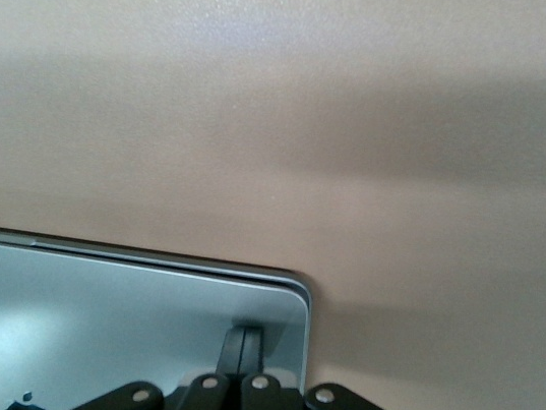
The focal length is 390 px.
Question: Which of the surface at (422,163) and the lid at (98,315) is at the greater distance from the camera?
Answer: lid at (98,315)

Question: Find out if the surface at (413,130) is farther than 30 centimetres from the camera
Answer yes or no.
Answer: No

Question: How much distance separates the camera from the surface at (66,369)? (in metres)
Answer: 0.20

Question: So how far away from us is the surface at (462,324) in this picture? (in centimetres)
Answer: 15

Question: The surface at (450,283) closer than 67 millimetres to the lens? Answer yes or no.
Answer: No

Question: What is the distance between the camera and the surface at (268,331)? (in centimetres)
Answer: 16

